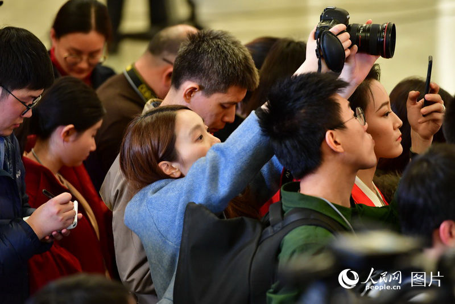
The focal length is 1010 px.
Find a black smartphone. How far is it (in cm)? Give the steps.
Location: (428, 81)
Edges: (426, 106), (430, 55)
Size in pixels = √((430 − 426)² + (106 − 55)²) = 51 px
Real size ≈ 12.6 cm
Distance from the camera = focal length × real size ÷ size in pixels = 1010 × 12.6 ÷ 51 = 249.5 cm
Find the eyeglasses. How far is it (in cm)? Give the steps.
Location: (80, 58)
Edges: (63, 58), (107, 57)
Size in pixels = √((107 − 63)² + (58 − 57)²) = 44 px
Real size ≈ 13.9 cm
Distance from the camera = focal length × real size ÷ size in pixels = 1010 × 13.9 ÷ 44 = 319.1 cm
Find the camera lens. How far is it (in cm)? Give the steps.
Location: (373, 38)
Edges: (346, 30), (394, 44)
Size in pixels = √((394 − 346)² + (44 − 30)²) = 50 px
Real size ≈ 11.1 cm
Distance from the camera = focal length × real size ÷ size in pixels = 1010 × 11.1 ÷ 50 = 224.2 cm
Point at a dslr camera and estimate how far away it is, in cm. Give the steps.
Location: (358, 37)
Edges: (314, 34), (394, 41)
Size in pixels = √((394 − 314)² + (41 − 34)²) = 80 px
Real size ≈ 17.9 cm
Distance from the camera = focal length × real size ÷ size in pixels = 1010 × 17.9 ÷ 80 = 226.0 cm
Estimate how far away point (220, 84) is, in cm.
255.7
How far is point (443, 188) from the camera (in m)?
1.845
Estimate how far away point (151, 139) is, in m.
2.240
